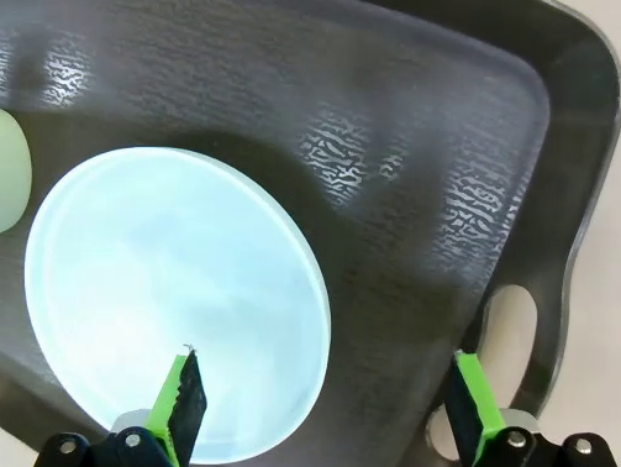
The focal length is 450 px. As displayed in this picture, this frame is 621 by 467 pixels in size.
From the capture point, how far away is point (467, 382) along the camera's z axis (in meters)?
0.118

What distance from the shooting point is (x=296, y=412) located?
0.452 feet

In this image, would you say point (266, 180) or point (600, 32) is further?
point (266, 180)

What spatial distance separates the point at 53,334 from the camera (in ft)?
0.490

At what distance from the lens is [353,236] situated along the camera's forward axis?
177 millimetres

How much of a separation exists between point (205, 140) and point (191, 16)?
0.172ft

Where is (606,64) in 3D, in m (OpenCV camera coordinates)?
(0.102, -0.058, 0.123)

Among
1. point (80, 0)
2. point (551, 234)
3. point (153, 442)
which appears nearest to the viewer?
point (153, 442)

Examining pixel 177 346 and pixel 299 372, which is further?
pixel 177 346

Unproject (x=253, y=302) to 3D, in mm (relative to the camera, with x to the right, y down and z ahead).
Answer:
(-23, 27, 178)

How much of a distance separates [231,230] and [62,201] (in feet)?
0.214

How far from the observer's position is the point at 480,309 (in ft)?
0.571

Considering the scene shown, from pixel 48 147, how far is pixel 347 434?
0.199m

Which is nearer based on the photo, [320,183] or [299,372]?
[299,372]

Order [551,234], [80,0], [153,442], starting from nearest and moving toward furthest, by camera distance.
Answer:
[153,442]
[551,234]
[80,0]

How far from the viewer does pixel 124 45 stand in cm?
17.2

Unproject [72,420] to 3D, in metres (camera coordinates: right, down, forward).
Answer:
(-0.145, 0.113, 0.230)

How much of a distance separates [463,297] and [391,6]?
118 millimetres

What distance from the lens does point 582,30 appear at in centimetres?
12.2

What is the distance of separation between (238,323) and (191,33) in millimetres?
121

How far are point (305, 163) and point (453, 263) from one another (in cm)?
7.1

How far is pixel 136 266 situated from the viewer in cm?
18.0

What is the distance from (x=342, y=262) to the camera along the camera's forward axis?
0.180 metres
